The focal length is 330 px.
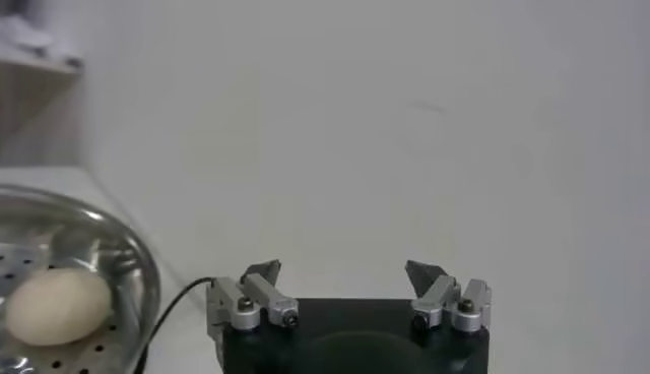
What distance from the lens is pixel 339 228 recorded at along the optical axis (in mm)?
398

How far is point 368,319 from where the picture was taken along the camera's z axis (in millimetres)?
147

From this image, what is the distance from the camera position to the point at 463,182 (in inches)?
12.62

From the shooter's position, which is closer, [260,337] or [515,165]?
[260,337]

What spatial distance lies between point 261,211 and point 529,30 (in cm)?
37.1

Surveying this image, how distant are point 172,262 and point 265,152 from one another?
12.55 inches

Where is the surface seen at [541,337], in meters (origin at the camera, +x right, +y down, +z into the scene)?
(0.189, 0.132, 0.292)

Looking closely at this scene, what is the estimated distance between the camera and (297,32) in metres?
0.42

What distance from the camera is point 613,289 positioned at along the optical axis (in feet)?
0.90

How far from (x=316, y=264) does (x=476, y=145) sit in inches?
9.20

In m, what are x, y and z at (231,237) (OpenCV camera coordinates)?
(-0.152, 0.076, 0.516)

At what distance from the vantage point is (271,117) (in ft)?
1.49

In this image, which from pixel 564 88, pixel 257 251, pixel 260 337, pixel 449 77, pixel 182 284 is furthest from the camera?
pixel 182 284

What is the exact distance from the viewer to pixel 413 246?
0.34 metres

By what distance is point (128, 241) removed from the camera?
1.122 feet

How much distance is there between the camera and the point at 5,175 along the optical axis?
661 millimetres

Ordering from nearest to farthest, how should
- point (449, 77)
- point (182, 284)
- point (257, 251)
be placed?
point (449, 77), point (257, 251), point (182, 284)

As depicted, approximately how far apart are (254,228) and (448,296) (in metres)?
0.36

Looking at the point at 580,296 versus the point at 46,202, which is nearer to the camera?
the point at 580,296

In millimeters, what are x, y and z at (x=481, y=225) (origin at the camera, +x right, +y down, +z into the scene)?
(144, 34, 311)

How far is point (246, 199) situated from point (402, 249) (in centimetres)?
24.8

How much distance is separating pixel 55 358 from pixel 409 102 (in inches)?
15.89

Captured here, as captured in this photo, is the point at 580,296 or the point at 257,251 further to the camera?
the point at 257,251
